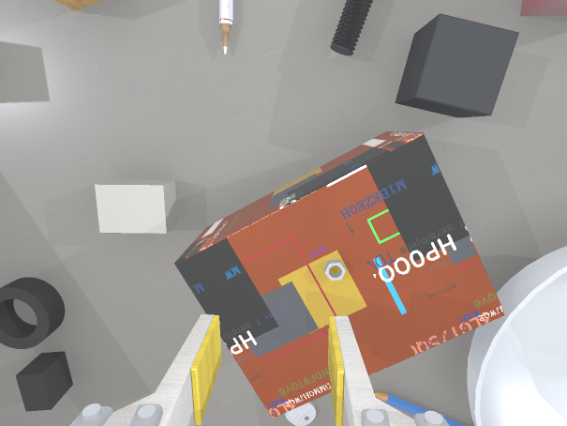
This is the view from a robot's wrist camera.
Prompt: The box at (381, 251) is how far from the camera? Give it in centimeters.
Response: ~19 cm

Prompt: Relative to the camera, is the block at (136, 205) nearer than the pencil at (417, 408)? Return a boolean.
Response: true

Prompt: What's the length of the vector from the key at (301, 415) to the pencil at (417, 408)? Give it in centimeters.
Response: ~9 cm

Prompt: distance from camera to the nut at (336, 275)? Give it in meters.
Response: ~0.19 m

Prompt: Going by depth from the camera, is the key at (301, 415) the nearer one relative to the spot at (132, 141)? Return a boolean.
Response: false

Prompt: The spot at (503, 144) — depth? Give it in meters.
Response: ~0.25 m

